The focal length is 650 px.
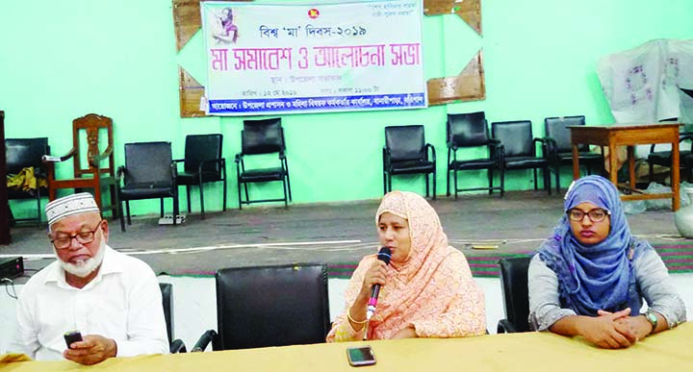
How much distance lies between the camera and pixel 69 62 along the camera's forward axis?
631 cm

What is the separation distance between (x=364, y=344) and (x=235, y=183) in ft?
17.3

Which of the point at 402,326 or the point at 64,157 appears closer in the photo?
the point at 402,326

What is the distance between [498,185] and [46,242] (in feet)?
14.0

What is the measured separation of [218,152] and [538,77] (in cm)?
333

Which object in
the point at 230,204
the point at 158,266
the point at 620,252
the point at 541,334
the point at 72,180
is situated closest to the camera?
the point at 541,334

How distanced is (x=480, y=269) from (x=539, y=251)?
1449mm

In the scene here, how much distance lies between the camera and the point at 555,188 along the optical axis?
21.5ft

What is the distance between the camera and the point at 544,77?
21.8 feet

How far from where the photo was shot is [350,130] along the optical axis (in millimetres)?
6621

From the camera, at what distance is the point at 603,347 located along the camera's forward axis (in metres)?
1.40

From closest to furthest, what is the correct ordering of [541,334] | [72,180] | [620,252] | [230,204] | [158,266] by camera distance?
1. [541,334]
2. [620,252]
3. [158,266]
4. [72,180]
5. [230,204]

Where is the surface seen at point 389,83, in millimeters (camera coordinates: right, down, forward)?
(432, -1038, 6512)

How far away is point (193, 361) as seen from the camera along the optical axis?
4.58ft

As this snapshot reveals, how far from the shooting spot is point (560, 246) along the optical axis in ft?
6.27

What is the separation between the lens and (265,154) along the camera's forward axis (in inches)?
257

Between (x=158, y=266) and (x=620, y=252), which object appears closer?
(x=620, y=252)

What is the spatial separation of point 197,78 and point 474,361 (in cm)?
555

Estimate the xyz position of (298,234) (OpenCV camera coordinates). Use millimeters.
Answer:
(-341, 345, 4629)

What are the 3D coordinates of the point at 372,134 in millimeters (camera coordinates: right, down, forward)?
(262, -533, 6633)

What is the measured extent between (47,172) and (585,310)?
507 cm

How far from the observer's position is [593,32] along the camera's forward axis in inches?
259

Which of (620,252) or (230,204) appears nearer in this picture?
(620,252)
